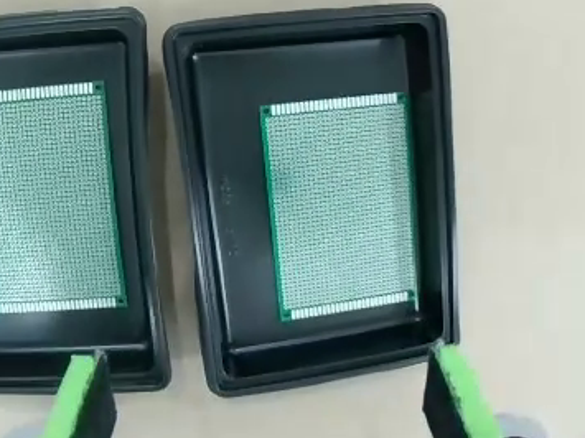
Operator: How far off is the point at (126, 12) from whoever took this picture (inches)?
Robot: 9.7 inches
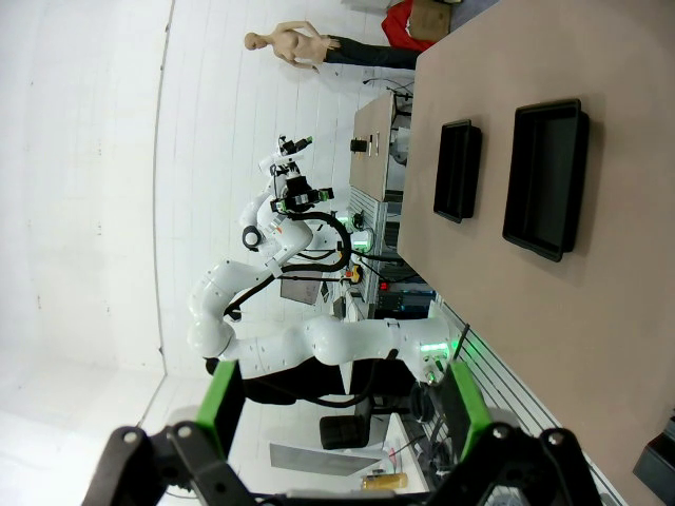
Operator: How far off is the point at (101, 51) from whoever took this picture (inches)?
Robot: 112.7 inches
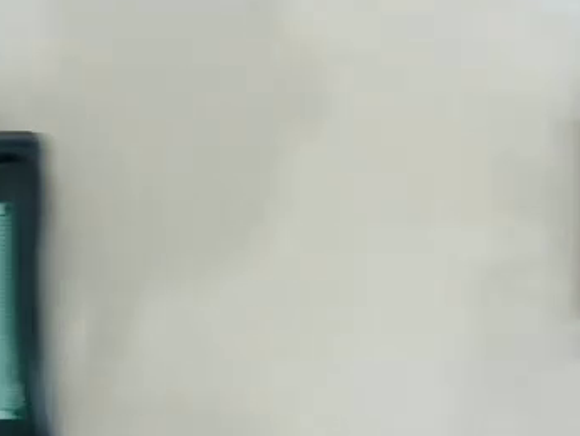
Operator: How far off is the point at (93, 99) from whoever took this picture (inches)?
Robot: 11.9 inches
